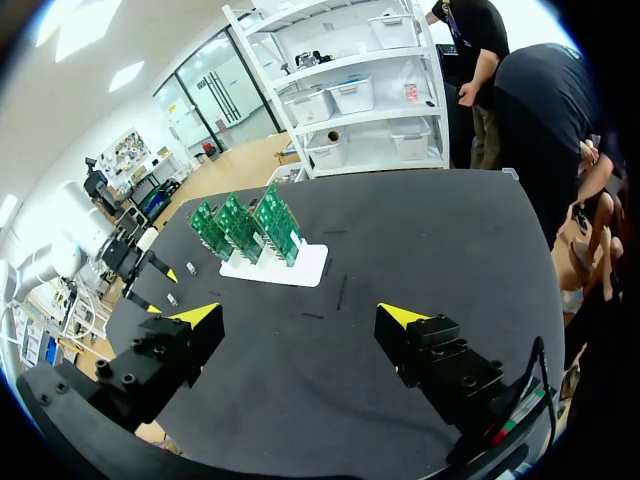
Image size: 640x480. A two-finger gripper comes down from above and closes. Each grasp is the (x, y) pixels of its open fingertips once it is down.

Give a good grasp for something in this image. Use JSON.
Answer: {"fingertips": [[258, 233], [282, 195]]}

